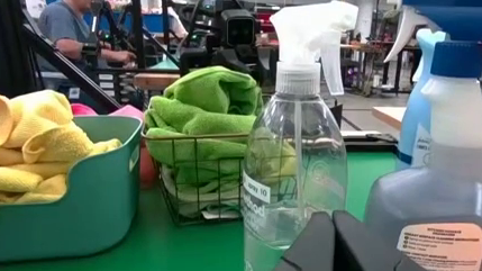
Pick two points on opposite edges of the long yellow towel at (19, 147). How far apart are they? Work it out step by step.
Physical size ≈ 10.3 cm
Endpoints: (11, 100), (30, 201)
Apparent size = √((30 - 11)² + (201 - 100)²) = 103 px
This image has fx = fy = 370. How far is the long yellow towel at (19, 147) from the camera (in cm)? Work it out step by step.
Depth = focal length · physical size / apparent size = 370 · 10.3 / 103 = 37.0 cm
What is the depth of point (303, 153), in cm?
26.0
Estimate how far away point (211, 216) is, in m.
0.463
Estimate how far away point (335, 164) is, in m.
0.271
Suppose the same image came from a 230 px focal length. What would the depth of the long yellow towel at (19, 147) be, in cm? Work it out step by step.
Depth = focal length · physical size / apparent size = 230 · 10.3 / 103 = 23.0 cm
